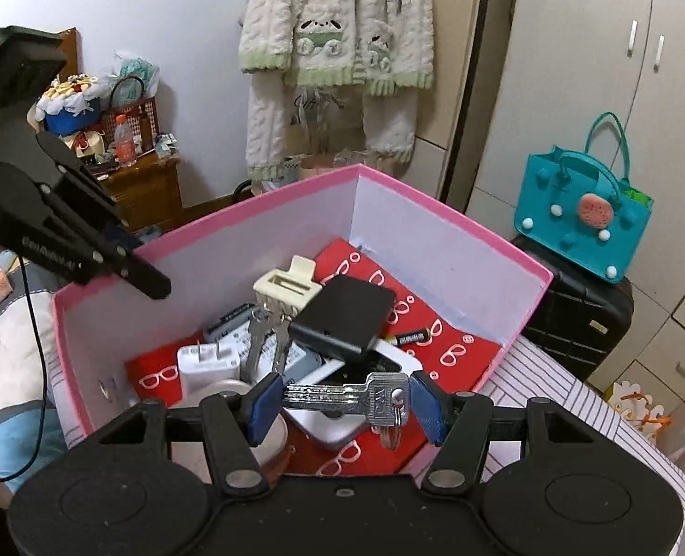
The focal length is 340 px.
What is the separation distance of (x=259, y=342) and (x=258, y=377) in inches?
1.46

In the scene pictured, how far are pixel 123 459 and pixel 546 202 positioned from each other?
2.688ft

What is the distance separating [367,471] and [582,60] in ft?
3.14

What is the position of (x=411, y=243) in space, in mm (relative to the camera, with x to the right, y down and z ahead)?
(66, -33, 322)

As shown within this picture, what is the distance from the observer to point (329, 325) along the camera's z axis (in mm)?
260

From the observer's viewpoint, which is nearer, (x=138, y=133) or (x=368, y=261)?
(x=368, y=261)

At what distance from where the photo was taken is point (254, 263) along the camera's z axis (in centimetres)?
29.8

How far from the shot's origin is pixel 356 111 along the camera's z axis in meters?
1.26

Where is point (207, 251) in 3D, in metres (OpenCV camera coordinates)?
(-0.105, -0.022, 0.253)

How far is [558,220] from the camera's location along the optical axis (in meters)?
0.66

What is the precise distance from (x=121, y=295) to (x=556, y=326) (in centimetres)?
84.1

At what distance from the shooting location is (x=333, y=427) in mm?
207

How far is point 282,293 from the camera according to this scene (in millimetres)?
291

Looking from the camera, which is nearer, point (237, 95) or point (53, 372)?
point (53, 372)

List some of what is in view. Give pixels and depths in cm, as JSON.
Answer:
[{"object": "black suitcase", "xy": [579, 314], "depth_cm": 65.3}, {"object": "silver key", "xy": [345, 393], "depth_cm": 13.6}]

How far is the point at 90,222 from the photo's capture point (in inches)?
7.39

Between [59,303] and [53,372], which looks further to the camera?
[53,372]

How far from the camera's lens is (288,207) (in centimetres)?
29.4
